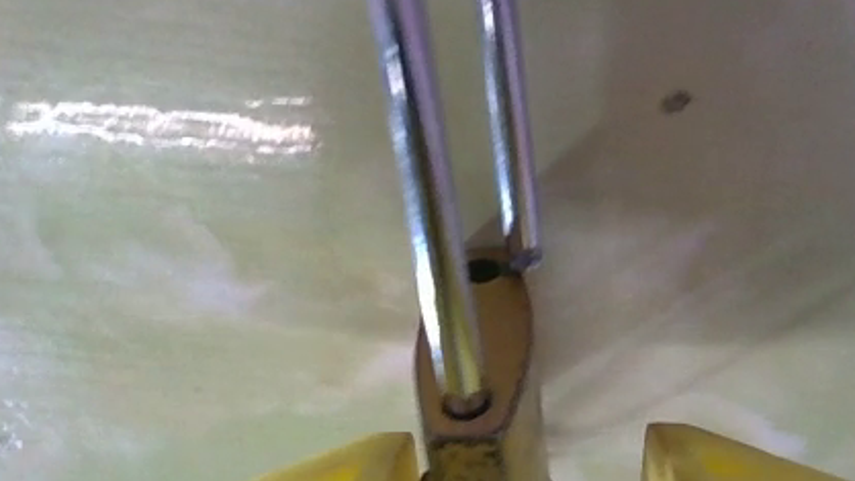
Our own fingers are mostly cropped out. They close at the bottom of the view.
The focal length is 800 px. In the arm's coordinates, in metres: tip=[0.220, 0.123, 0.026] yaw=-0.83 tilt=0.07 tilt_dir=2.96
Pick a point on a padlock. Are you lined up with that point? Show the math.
Padlock: pixel (479, 451)
Going straight down, the gripper lands at: (530, 467)
Offset right in the picture ≈ -0.004 m
Offset up in the picture ≈ 0.012 m
Picture right, in the arm's axes = (cos(yaw), sin(yaw)) = (cos(-0.83), sin(-0.83)) = (0.675, -0.738)
Picture up, in the arm's axes = (-sin(yaw), cos(yaw)) = (0.738, 0.675)
Move = offset right × picture right + offset up × picture up = -0.004 × (0.675, -0.738) + 0.012 × (0.738, 0.675) = (0.006, 0.011) m
Goal = tip + move = (0.220, 0.123) + (0.006, 0.011) = (0.226, 0.134) m
Length of the move = √(0.006² + 0.011²) = 0.013 m
Lined up (within 0.02 m)? 0.013 < 0.02, so yes
